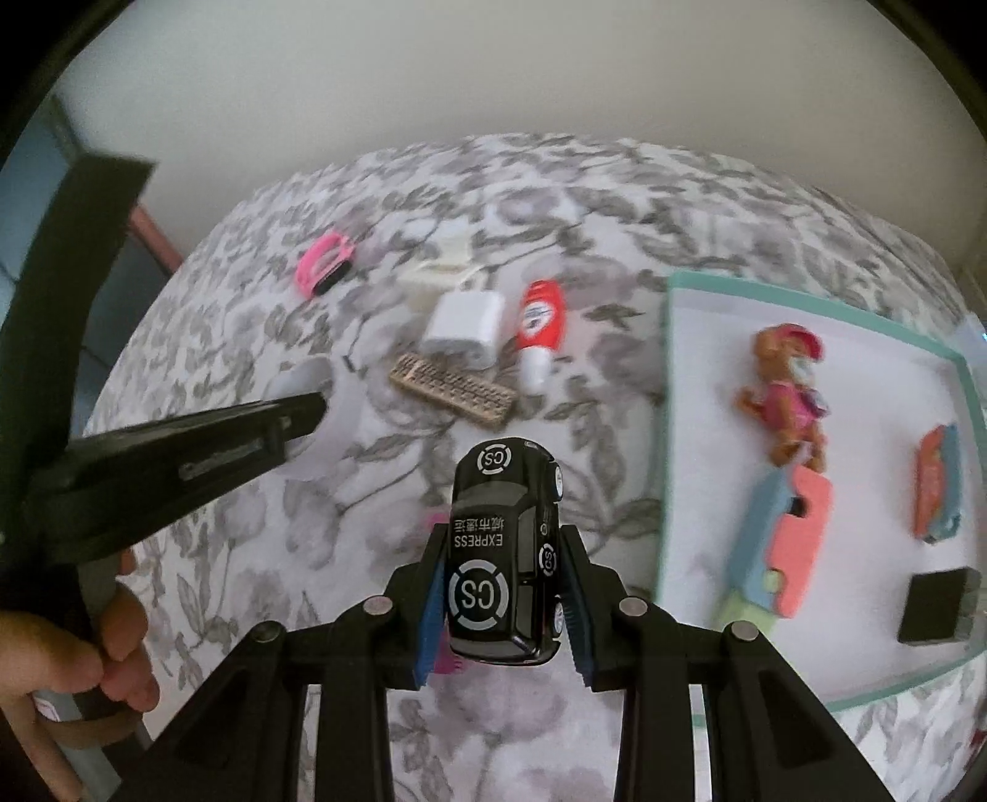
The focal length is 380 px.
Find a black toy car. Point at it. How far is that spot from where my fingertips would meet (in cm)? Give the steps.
Where the fingertips would meet: at (503, 539), depth ~ 12.9 cm
Black toy car: at (503, 549), depth ~ 9.4 cm
Forward = object depth - fingertip depth = 9.4 - 12.9 = -3.5 cm
Right of the fingertips ~ 0.0 cm
Down from the fingertips ~ -0.7 cm
Total distance = sqrt(forward**2 + right**2 + down**2) = sqrt((-3.5)**2 + 0.0**2 + (-0.7)**2) = 3.6 cm
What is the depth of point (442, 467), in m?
0.204
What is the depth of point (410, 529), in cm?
19.2
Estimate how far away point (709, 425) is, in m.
0.179
